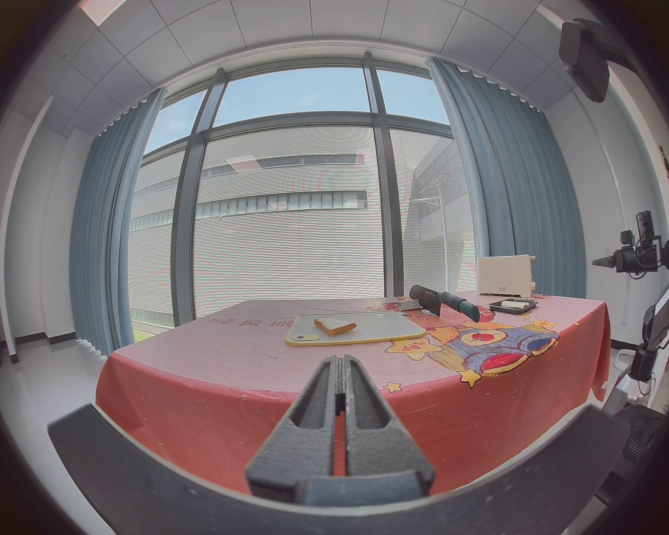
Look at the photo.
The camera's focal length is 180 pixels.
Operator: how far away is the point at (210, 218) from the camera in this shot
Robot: approx. 115.4 centimetres
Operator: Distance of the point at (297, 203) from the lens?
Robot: approx. 113.8 centimetres
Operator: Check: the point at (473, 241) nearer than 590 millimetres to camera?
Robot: nope
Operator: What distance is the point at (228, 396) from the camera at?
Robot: approx. 14.7 centimetres
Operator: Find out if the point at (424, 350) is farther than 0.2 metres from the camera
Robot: yep
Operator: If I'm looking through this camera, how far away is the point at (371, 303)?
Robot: approx. 64.8 centimetres
